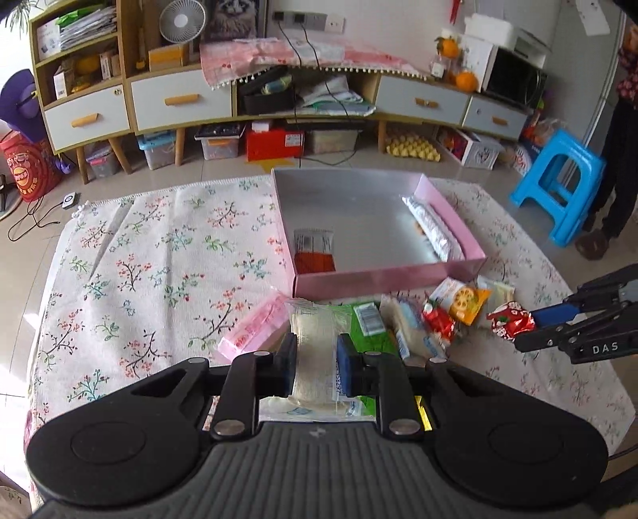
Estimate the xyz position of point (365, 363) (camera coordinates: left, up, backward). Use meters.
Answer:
(-0.018, -0.034, -0.105)

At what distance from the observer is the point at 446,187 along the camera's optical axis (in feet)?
1.740

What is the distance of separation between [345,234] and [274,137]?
83.2 cm

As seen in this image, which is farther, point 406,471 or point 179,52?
point 179,52

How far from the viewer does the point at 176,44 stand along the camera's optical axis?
0.704 metres

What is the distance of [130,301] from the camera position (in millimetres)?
290

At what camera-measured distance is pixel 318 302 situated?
0.319 m

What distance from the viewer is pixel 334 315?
152 millimetres

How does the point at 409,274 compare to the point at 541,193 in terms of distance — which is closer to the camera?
the point at 409,274

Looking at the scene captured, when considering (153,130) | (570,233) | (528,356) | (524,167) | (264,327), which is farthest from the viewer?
(524,167)

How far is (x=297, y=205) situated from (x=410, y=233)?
170 mm

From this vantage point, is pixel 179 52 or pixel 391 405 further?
pixel 179 52

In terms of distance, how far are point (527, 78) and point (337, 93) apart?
1010 mm

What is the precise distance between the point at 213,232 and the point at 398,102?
41.31 inches

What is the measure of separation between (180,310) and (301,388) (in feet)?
0.699

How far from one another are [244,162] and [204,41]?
0.562m

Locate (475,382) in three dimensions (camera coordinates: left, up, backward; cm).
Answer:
(-4.9, -3.4, -7.7)

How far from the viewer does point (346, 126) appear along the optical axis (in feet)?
3.624

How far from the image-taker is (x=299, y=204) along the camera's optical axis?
0.424 meters

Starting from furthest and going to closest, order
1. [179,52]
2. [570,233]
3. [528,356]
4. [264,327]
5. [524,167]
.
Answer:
[524,167] > [570,233] > [179,52] > [528,356] > [264,327]

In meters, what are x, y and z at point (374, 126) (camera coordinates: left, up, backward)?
(-0.274, 0.689, -1.278)

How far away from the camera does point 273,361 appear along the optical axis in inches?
4.15

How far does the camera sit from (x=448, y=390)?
74 millimetres
